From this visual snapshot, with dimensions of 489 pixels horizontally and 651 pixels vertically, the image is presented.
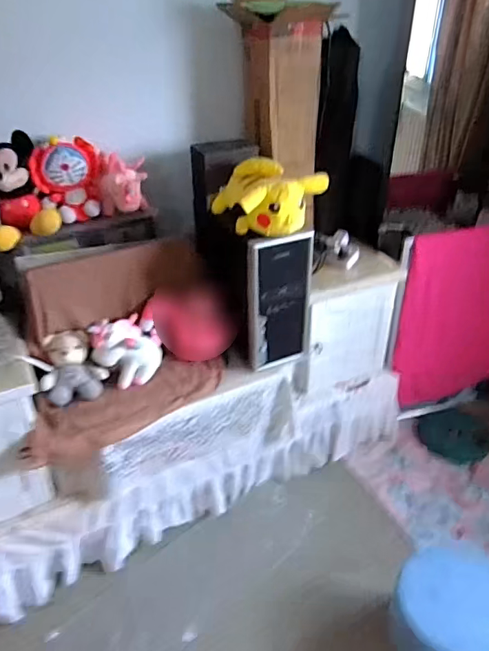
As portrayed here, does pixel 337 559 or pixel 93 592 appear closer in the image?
pixel 93 592

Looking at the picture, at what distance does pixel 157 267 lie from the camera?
1.486 meters

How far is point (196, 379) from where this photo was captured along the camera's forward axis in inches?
56.97

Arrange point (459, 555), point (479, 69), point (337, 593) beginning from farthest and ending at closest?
point (479, 69) → point (337, 593) → point (459, 555)

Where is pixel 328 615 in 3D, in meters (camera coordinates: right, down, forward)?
(0.280, 0.962, 1.631)

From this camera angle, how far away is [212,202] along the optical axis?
1.456 m

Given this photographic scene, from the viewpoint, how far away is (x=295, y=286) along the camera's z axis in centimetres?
140.1

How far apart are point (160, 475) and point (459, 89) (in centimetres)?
225.5

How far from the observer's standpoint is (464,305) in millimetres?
1941

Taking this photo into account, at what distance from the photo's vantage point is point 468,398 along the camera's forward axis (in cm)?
209.4

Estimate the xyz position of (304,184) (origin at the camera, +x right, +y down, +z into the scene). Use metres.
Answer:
(0.154, -0.363, 1.269)

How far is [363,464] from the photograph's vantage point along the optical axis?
1.867 meters

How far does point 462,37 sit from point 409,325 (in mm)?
1480

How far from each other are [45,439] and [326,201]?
3.933ft

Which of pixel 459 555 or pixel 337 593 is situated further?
pixel 337 593

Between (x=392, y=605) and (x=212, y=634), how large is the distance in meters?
0.586

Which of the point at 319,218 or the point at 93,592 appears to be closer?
the point at 93,592

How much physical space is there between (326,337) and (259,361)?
0.308 m

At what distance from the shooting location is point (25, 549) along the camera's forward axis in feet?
4.503

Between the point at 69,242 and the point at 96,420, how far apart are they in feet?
1.660

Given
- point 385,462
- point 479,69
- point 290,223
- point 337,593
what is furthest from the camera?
point 479,69

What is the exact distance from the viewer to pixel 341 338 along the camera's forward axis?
1.695 m

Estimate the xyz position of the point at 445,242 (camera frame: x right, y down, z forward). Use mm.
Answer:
(747, -309, 1831)
